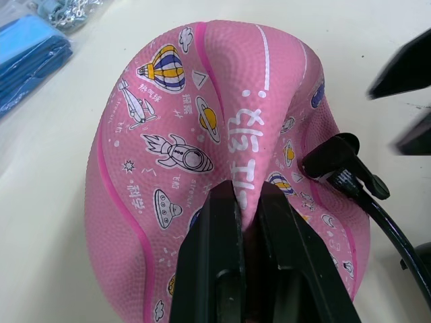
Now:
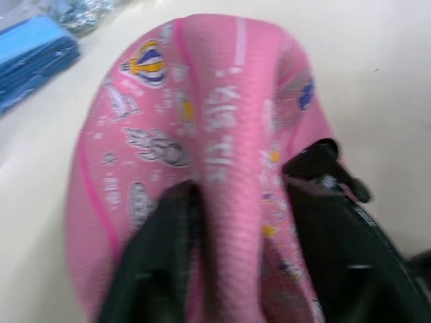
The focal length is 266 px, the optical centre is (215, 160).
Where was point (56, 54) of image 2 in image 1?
[48, 54]
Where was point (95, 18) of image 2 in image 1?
[83, 14]
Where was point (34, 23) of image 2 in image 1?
[23, 23]
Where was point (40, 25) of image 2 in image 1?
[29, 24]
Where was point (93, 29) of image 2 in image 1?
[83, 26]
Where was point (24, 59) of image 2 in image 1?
[18, 61]
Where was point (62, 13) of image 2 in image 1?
[50, 10]
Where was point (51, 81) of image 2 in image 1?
[46, 82]
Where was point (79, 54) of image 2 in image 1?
[71, 53]
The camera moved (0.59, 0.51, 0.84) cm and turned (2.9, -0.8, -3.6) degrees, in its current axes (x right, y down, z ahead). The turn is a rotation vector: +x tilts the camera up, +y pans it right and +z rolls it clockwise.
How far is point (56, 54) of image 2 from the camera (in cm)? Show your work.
Match in image 1: (48, 54)
Lens distortion: small
Corrected for the turn = (48, 54) rotated by (-2.9, 0.8, 3.6) degrees = (63, 60)
Shift in x = 63 − 56 = 7 px, too small to triangulate
Depth by eye ≈ 36.9 cm
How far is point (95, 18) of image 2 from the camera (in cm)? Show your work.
Match in image 1: (83, 14)
Lens distortion: small
Corrected for the turn = (83, 14) rotated by (-2.9, 0.8, 3.6) degrees = (100, 24)
Shift in y = 24 − 18 = 6 px, too small to triangulate
Depth by eye ≈ 43.1 cm
